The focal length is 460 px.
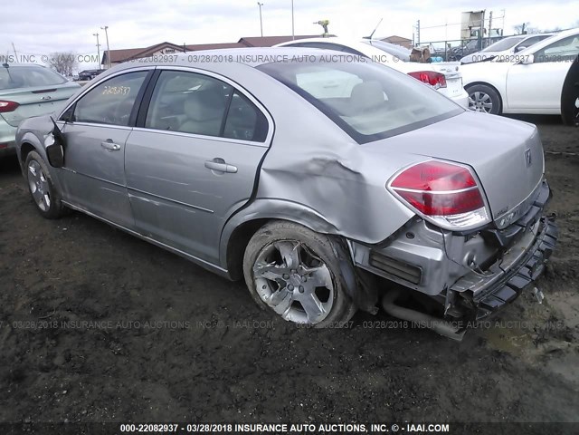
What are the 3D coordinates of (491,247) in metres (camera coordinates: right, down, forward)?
(0.97, 0.14, 2.22)

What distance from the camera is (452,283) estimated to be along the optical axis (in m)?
2.10

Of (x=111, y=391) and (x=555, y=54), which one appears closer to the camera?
(x=111, y=391)

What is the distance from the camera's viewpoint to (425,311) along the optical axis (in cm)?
248

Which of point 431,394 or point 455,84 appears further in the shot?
point 455,84

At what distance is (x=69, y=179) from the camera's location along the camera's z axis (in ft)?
13.1

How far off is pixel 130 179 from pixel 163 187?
1.26 feet

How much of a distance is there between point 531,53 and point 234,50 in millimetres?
6284

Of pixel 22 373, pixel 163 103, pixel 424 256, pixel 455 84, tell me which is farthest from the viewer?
pixel 455 84

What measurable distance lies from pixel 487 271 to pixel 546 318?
84cm

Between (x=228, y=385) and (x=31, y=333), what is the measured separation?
136cm

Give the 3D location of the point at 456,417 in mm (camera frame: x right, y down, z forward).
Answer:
(752, 898, 2092)

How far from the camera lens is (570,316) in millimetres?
2746

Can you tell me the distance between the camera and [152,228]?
328cm

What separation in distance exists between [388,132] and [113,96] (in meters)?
2.23

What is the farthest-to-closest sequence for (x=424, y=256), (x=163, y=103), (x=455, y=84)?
(x=455, y=84) → (x=163, y=103) → (x=424, y=256)

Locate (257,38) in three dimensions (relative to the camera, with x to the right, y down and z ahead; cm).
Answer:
(-358, -1992, 5178)

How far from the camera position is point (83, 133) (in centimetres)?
368

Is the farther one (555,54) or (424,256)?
(555,54)

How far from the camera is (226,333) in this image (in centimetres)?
278

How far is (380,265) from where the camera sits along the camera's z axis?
2.20 m

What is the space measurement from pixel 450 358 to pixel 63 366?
208 centimetres

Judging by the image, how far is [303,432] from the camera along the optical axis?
2.07 m
